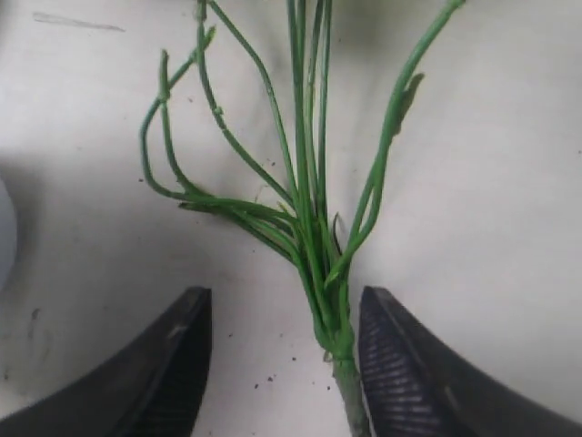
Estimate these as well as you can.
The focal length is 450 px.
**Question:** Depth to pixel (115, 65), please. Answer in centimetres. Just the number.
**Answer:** 20.3

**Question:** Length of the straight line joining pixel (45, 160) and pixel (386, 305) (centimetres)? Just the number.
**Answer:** 16.4

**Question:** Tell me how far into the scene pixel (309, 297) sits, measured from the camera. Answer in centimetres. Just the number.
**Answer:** 18.4

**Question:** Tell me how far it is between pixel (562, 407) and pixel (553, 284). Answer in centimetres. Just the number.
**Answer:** 5.3

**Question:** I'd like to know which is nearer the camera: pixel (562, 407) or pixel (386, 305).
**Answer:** pixel (386, 305)

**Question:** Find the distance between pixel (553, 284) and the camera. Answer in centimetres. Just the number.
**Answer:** 20.1

